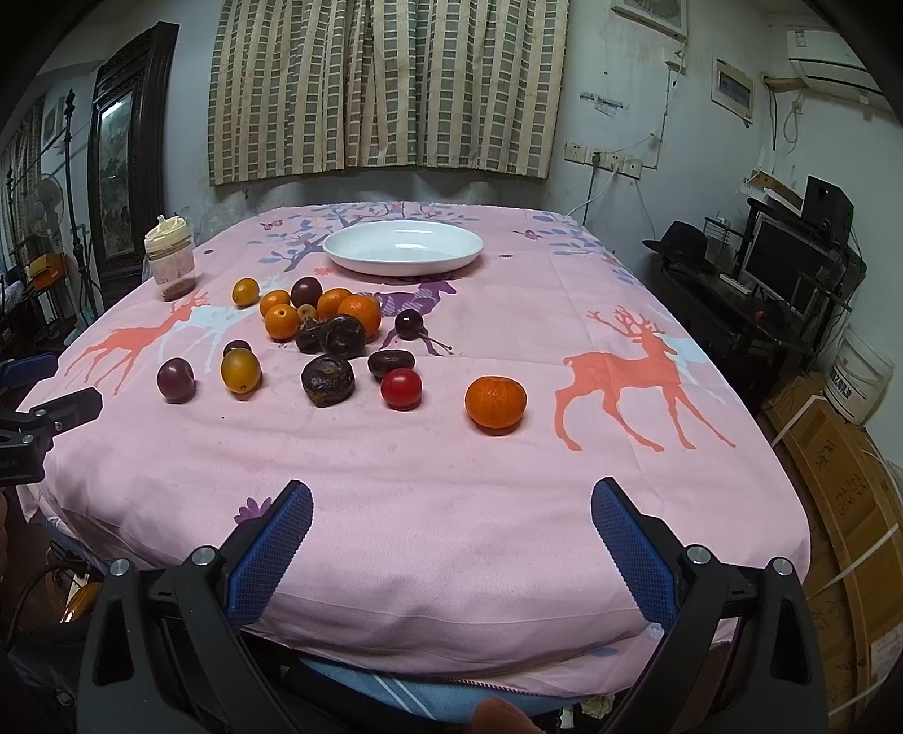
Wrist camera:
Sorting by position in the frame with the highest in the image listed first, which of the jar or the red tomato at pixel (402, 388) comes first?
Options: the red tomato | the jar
the jar
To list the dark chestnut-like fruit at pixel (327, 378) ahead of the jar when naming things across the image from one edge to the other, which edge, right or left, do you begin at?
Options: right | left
right
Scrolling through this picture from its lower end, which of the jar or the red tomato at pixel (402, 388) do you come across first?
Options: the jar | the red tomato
the red tomato
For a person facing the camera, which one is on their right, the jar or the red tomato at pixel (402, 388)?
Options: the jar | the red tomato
the jar
